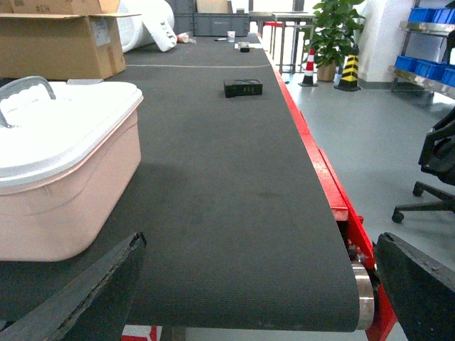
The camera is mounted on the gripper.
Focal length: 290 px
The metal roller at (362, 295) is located 31.1 centimetres from the end effector's fingertips.
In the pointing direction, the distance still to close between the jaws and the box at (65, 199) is 17.8 centimetres.
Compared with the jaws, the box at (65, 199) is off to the left.
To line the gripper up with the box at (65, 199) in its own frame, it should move 19.6 centimetres to the left and 10.8 centimetres down.
